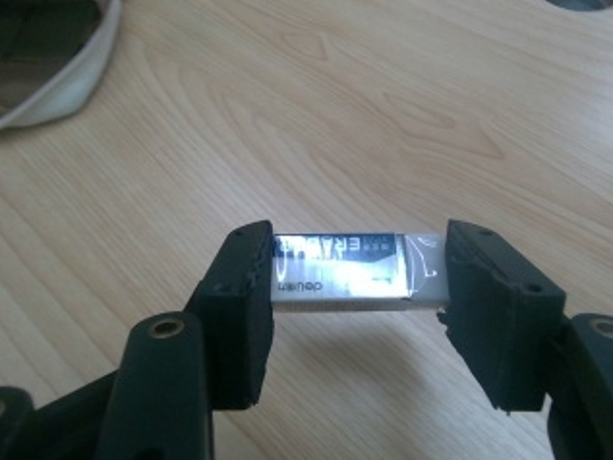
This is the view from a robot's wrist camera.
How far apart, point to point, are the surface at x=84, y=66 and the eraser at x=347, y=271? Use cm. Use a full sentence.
A string stretched from the surface at x=84, y=66 to the eraser at x=347, y=271 would measure 18.5 centimetres.

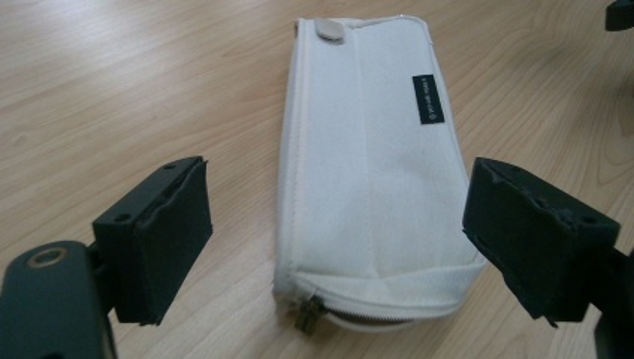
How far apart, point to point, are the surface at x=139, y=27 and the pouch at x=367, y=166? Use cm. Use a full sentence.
A string stretched from the surface at x=139, y=27 to the pouch at x=367, y=166 would measure 25.9 centimetres.

